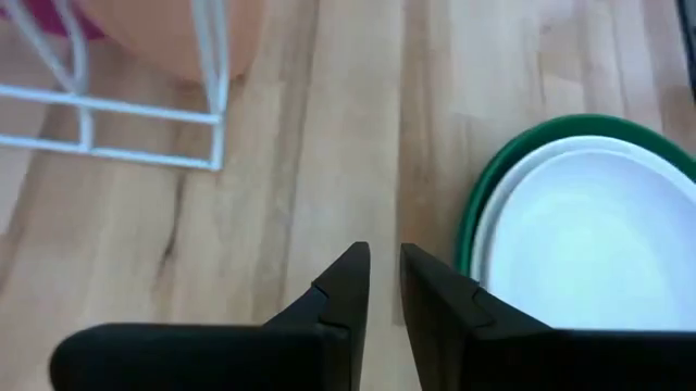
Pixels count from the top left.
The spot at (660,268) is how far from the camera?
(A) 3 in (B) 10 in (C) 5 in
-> B
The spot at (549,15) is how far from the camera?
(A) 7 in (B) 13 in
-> B
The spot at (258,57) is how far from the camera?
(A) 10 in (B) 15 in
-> A
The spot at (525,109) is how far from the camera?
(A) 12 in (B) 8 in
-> A
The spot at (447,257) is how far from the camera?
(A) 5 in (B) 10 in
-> B
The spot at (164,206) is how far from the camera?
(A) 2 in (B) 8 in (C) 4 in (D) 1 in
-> B
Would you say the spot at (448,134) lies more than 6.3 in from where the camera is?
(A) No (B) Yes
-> B
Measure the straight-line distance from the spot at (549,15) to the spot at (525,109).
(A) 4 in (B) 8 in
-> A
